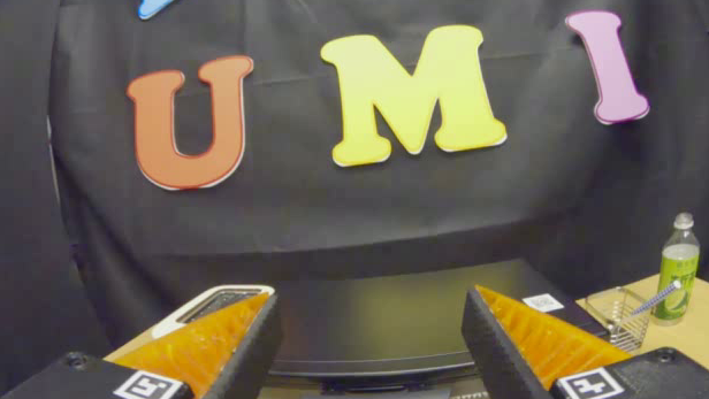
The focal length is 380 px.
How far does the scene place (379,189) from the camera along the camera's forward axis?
0.662 metres

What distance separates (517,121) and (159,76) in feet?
2.487

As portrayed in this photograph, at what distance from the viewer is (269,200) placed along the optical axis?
2.223 ft

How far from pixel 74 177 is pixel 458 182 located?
84.1cm

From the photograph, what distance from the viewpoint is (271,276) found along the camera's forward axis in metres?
0.675

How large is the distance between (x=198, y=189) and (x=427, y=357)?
1.899 ft

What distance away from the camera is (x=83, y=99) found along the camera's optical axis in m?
0.704

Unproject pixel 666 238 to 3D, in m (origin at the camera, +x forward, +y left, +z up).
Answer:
(0.630, -0.695, -0.129)

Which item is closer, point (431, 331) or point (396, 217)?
point (431, 331)

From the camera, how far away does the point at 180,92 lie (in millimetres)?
710

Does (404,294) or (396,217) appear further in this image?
(396,217)

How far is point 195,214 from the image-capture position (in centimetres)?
69.1

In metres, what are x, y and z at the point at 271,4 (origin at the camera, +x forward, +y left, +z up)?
(0.711, 0.192, 0.487)

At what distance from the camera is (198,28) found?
723 mm

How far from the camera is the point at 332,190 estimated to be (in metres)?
0.670

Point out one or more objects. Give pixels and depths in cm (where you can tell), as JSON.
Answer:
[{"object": "black toaster oven", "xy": [374, 321], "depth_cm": 33.9}, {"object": "small clear container", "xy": [623, 315]}, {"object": "green-labelled bottle", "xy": [677, 267], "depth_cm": 36.1}]

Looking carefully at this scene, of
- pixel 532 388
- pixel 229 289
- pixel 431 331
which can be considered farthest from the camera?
pixel 229 289

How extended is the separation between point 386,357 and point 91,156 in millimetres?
790
